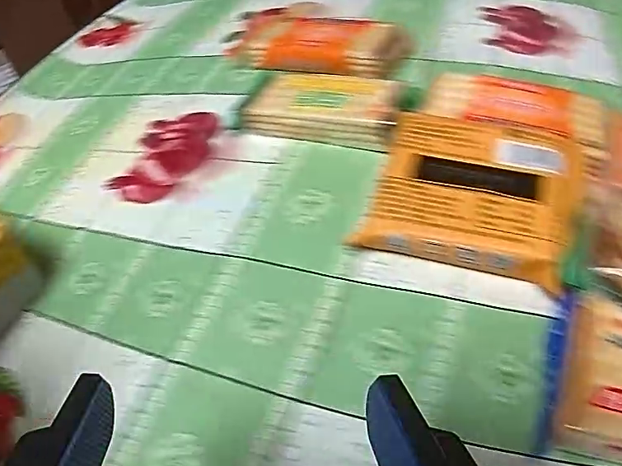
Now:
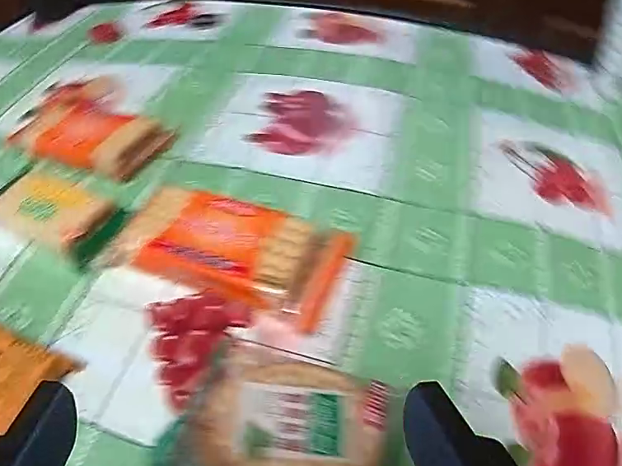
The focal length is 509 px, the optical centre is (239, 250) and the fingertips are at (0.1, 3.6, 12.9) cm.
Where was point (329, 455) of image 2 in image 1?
out of view
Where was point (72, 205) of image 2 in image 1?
[359, 92]
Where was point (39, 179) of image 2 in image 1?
[294, 79]
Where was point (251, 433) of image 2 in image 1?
out of view
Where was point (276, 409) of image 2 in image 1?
out of view
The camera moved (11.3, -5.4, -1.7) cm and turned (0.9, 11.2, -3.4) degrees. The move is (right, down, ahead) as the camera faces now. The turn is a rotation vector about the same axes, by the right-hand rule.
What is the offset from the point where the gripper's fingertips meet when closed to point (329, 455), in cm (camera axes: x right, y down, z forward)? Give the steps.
In image 1: out of view, so can't triangulate
Estimated depth ≈ 17.4 cm
Right of the camera ≈ 3.3 cm
Down from the camera ≈ 7.5 cm
Offset = (right, down, depth) - fingertips = (3.3, 7.5, 17.4) - (0.1, 3.6, 12.9) = (3.2, 3.9, 4.5) cm
If I closed now, would that point be between the fingertips? no
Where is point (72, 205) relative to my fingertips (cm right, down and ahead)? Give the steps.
In image 1: (359, 92)
Lens distortion: small
With the camera's turn undone = (359, 92) rotated by (-0.9, -11.2, 3.4) degrees = (266, 109)
Disparity in x = 266 - 72 = 194 px
Pixels from centre = 266 - 239 = 27 px
Depth = (focal length · move right - pixels from centre · move ahead) / disparity = (509 · 11.3 - 27 · (-1.7)) / 194 = (5751.7 - (-45.9)) / 194 = 5797.6 / 194 = 29.9 cm
Right of the camera ≈ -10.2 cm
Down from the camera ≈ -2.8 cm
Offset = (right, down, depth) - fingertips = (-10.2, -2.8, 29.9) - (0.1, 3.6, 12.9) = (-10.3, -6.4, 17.0) cm
If I closed now, would that point be between the fingertips? no
